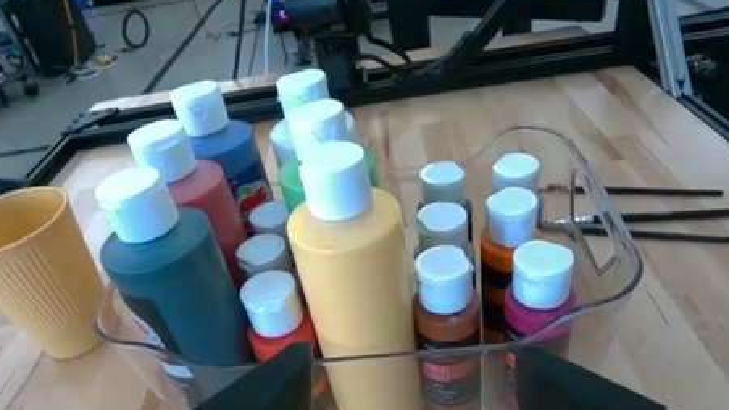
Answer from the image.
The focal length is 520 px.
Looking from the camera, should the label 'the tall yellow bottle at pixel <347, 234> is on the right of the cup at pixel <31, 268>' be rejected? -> no
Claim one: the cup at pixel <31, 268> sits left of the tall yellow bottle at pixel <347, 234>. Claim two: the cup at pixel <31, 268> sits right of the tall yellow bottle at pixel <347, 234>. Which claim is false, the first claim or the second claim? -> the second claim
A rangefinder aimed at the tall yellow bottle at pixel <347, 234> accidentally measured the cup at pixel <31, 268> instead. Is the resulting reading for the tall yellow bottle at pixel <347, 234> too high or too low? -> too high
